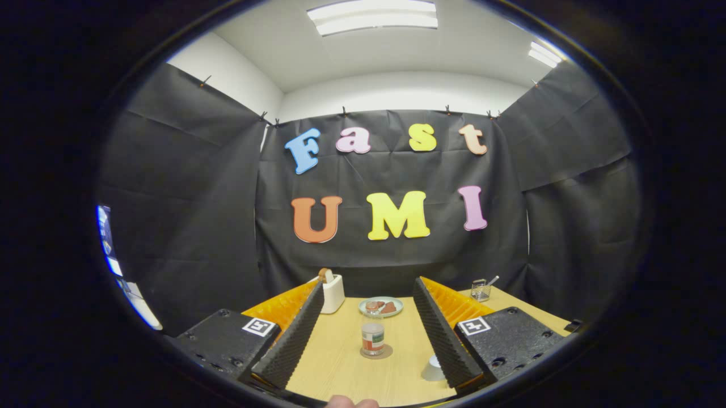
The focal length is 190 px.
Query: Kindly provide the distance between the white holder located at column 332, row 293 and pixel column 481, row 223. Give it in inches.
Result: Going straight from the white holder located at column 332, row 293 to pixel column 481, row 223 covers 36.8 in.
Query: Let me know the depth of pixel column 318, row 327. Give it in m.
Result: In this image, the depth of pixel column 318, row 327 is roughly 0.512 m.
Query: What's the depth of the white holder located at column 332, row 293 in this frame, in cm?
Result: The distance from the camera to the white holder located at column 332, row 293 is 67.2 cm.
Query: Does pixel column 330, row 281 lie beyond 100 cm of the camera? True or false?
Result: false
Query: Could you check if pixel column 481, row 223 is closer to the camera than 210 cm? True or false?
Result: true
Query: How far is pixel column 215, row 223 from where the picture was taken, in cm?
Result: The z-distance from the camera to pixel column 215, row 223 is 77.6 cm.
